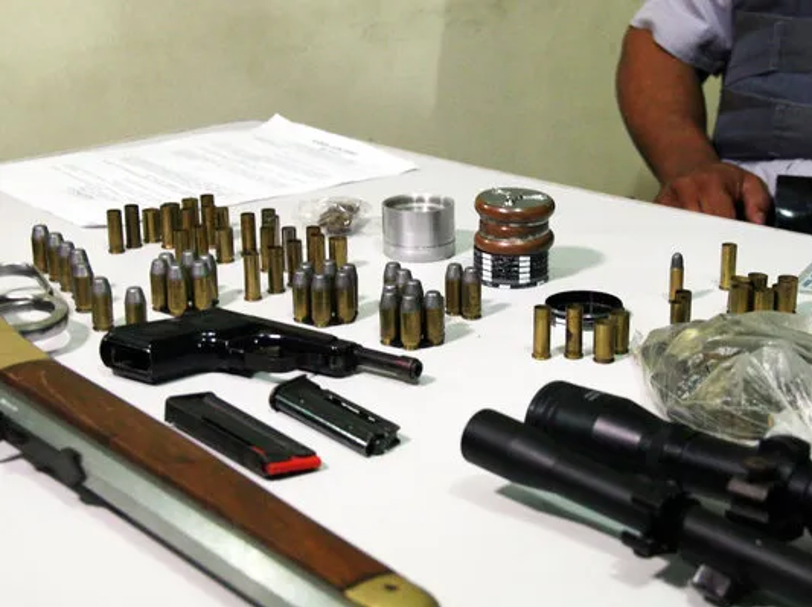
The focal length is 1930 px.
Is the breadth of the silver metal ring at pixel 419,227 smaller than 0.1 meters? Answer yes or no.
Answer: yes
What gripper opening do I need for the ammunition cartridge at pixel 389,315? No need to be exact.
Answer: 0.01 meters
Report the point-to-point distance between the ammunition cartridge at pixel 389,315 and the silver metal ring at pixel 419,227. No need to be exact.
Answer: 0.17 meters
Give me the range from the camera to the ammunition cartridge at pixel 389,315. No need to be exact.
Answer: 1.18 meters
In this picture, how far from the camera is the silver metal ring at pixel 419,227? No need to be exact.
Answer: 1.34 meters
